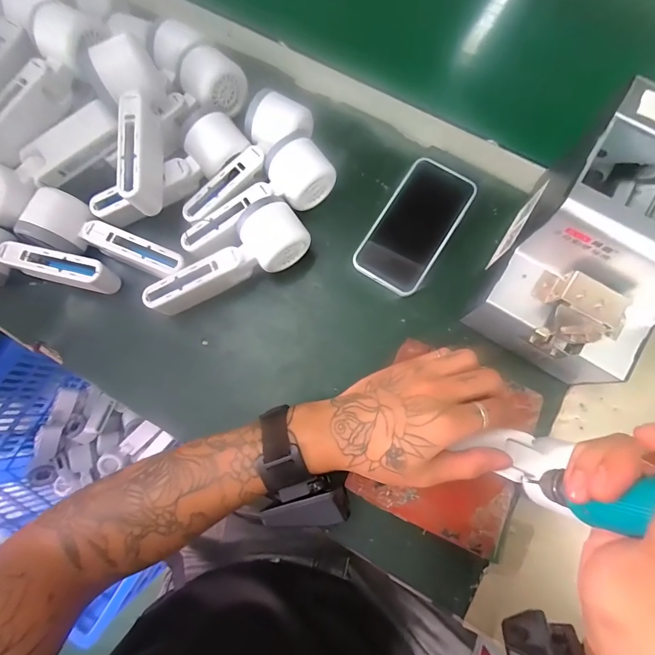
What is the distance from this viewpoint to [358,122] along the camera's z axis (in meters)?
0.424

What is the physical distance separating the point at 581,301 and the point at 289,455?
0.809 ft

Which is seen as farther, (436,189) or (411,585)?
(436,189)

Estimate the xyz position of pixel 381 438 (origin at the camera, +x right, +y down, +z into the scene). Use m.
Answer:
(0.040, 0.082, 0.278)

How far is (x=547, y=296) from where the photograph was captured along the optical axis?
0.300 metres

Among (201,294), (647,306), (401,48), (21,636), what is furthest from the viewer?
(401,48)

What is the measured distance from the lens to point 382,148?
421 millimetres

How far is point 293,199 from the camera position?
37.8 cm

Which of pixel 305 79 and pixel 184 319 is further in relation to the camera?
pixel 305 79

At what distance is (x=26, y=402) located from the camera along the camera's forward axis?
0.785m

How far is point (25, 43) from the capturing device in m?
0.351

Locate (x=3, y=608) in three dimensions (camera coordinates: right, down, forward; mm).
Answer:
(-200, 173, 233)

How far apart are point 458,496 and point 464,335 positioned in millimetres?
153

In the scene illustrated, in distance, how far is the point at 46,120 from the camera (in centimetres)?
36.9

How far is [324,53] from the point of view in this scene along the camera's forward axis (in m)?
1.231

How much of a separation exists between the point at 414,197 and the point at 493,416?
9.48 inches

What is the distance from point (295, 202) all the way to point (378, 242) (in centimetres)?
9.4

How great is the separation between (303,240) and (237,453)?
0.674 feet

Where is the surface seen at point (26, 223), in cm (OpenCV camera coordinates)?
(-27.7, -9.6, 35.2)

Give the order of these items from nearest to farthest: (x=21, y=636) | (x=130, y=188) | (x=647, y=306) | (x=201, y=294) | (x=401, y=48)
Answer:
(x=21, y=636)
(x=647, y=306)
(x=130, y=188)
(x=201, y=294)
(x=401, y=48)

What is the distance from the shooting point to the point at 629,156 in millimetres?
283

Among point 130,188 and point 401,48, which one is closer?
point 130,188

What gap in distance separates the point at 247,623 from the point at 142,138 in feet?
1.505
